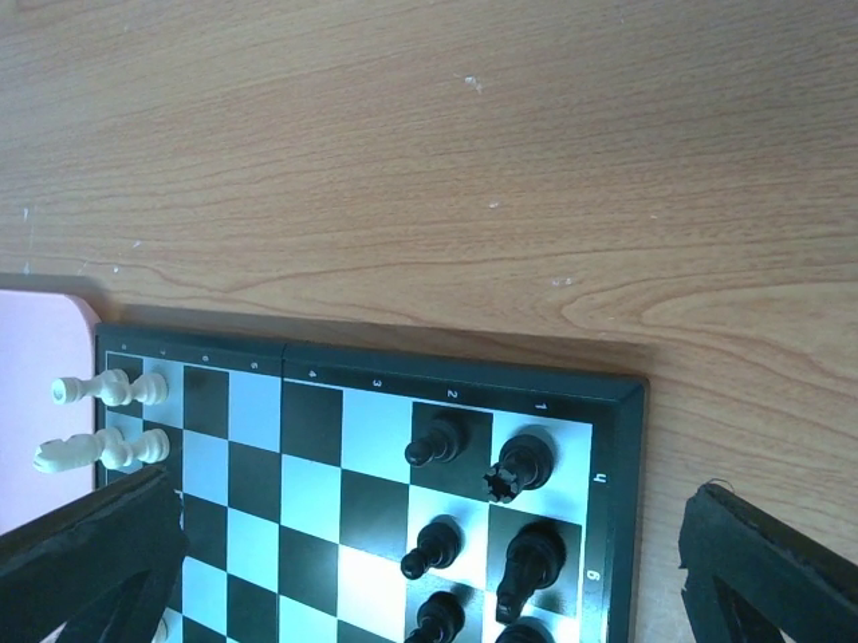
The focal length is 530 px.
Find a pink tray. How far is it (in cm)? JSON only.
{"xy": [46, 327], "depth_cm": 33.4}
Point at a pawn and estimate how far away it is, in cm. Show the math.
Position in the image: (439, 541)
Opposite edges: (415, 579), (450, 526)
Span in pixels = √((450 − 415)² + (579 − 526)²) = 64 px
Actual span ≈ 2.3 cm
Depth = focal length × actual span / span in pixels = 530 × 2.3 / 64 = 19.0 cm
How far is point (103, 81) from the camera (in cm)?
30.1
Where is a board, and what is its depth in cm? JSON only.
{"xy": [304, 501], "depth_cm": 22.0}
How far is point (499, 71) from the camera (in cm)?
18.9
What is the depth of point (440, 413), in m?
0.188
